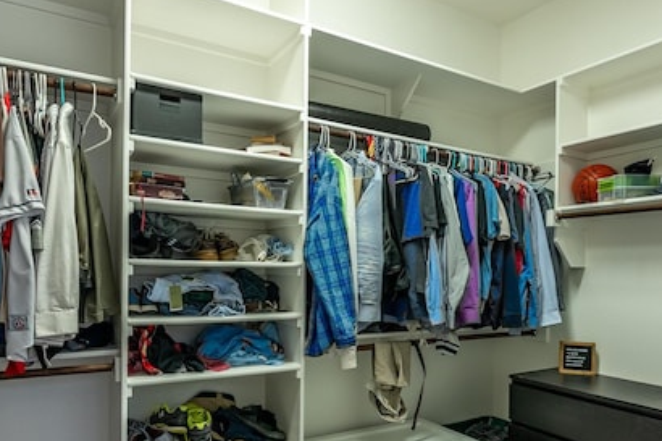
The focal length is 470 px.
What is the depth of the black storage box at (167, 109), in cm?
173.5
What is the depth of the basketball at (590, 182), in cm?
242.8
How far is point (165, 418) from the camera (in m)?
1.891
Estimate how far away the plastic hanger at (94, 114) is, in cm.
175.6
